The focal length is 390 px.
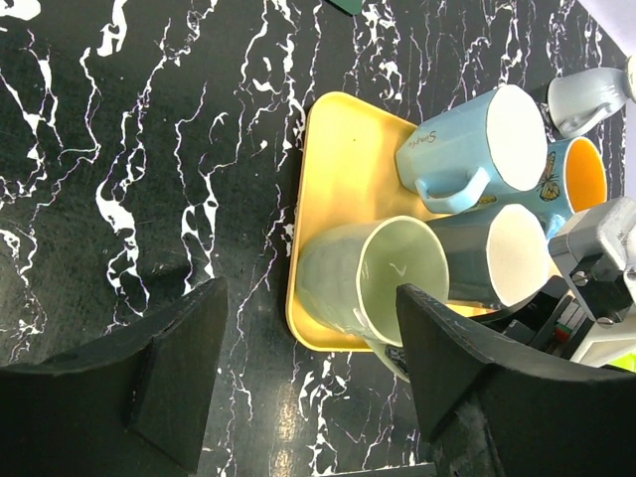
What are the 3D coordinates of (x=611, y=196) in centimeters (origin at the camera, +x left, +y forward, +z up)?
(-50.6, 66.4, 7.9)

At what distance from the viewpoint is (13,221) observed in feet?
0.718

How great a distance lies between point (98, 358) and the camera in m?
0.073

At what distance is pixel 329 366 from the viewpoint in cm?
32.9

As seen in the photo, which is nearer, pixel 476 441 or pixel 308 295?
pixel 476 441

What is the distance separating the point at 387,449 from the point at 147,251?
27.7cm

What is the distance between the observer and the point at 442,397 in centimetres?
9.9

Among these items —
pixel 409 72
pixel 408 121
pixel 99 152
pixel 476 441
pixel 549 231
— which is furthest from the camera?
pixel 409 72

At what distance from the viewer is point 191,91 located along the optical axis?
10.97 inches

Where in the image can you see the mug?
(363, 283)

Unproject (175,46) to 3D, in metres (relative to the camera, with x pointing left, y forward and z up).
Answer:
(0.103, 0.274, 0.140)

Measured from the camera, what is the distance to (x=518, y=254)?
0.300 metres

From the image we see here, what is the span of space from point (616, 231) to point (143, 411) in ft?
0.547

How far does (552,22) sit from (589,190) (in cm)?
36.1

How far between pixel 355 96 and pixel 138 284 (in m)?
0.249

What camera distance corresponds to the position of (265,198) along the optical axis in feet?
1.003

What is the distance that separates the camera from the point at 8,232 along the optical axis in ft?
0.712

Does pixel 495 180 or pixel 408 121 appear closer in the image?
pixel 495 180
